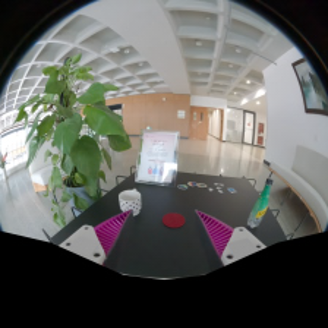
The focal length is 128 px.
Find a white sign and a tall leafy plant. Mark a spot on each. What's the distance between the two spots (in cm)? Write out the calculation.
White sign: pixel (158, 154), depth ≈ 76.6 cm
Tall leafy plant: pixel (73, 132), depth ≈ 39.9 cm
Offset in the image plane ≈ 33.0 cm
Depth offset = 76.6 - 39.9 = 36.7 cm
Straight-line distance = √(offset in the image plane² + depth offset²) = √(33.0² + 36.7²) = 49.4 cm
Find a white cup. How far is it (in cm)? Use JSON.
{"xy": [131, 201], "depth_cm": 44.2}
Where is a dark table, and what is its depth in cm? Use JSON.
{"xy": [161, 249], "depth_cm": 32.3}
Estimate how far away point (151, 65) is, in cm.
319.0
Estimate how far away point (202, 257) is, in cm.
28.9
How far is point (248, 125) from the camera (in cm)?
654.2
